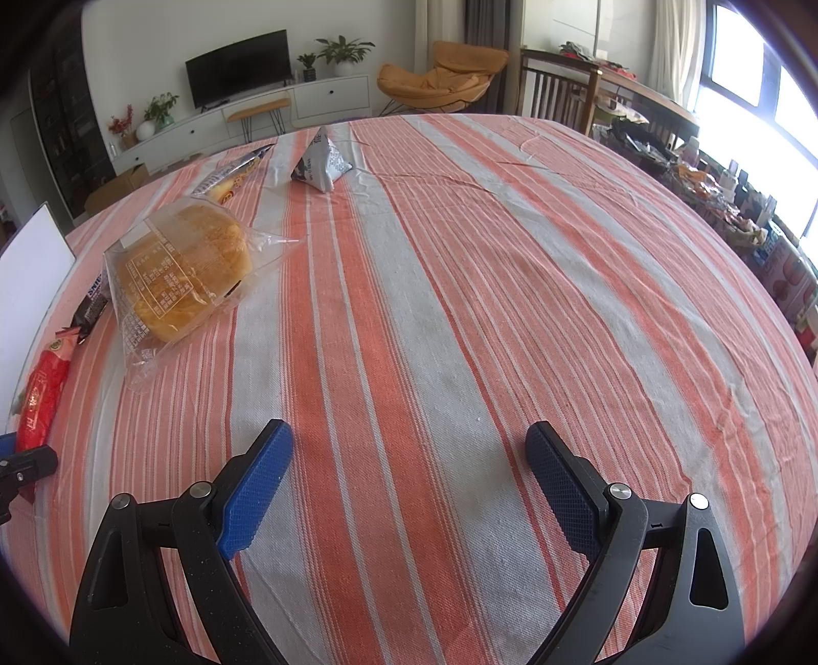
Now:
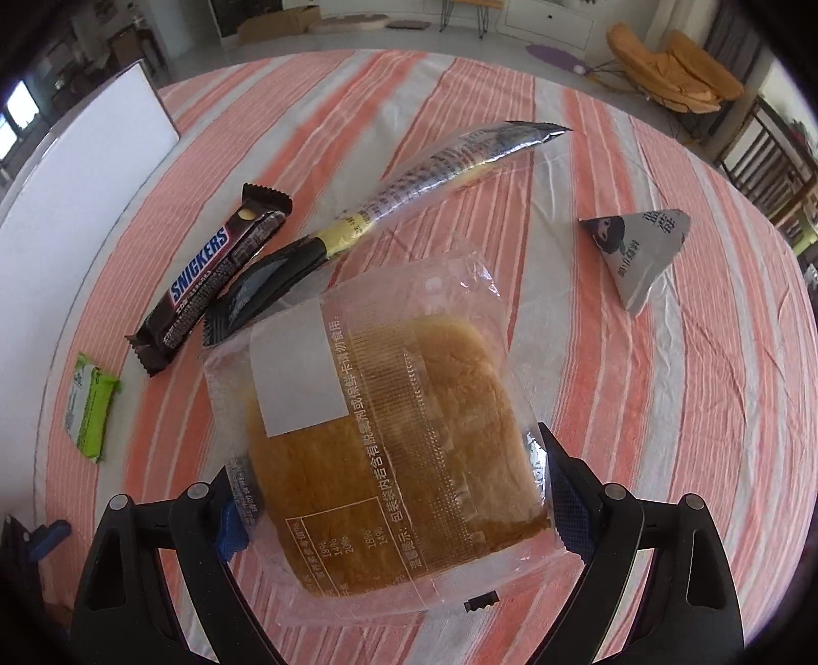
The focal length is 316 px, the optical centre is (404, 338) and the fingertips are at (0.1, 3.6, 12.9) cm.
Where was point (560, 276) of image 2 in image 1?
[279, 201]
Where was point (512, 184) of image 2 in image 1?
[252, 186]
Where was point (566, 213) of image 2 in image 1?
[284, 180]
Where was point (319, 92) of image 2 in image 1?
[151, 202]
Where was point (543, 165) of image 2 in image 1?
[272, 171]
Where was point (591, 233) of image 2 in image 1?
[296, 178]
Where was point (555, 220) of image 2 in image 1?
[276, 186]
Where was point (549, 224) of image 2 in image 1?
[272, 189]
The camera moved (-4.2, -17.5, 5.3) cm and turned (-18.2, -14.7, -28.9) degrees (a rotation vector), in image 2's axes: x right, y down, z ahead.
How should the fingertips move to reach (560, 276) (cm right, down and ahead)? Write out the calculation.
Match in image 1: (279, 201)
Lens distortion: too large to triangulate
Depth by eye ~ 13.8 cm
Right of the camera ~ 7.6 cm
Down from the camera ~ -3.0 cm
Offset = (right, down, depth) - fingertips = (7.6, -3.0, 13.8) - (0.1, 3.6, 12.9) = (7.5, -6.6, 0.9) cm
Would closing now pinch that exact spot? no
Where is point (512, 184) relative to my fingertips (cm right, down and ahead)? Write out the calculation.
Match in image 1: (252, 186)
Lens distortion: too large to triangulate
Depth by eye ~ 15.7 cm
Right of the camera ~ 6.2 cm
Down from the camera ~ -8.8 cm
Offset = (right, down, depth) - fingertips = (6.2, -8.8, 15.7) - (0.1, 3.6, 12.9) = (6.1, -12.4, 2.8) cm
Would closing now pinch that exact spot? no
